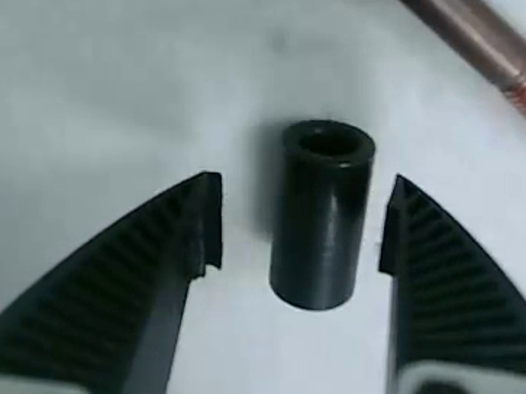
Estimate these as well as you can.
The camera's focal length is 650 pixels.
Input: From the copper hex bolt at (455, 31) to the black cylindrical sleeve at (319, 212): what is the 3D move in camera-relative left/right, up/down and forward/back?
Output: Left by 22 millimetres, down by 33 millimetres, forward by 9 millimetres
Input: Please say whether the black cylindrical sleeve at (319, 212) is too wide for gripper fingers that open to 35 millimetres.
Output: Nope
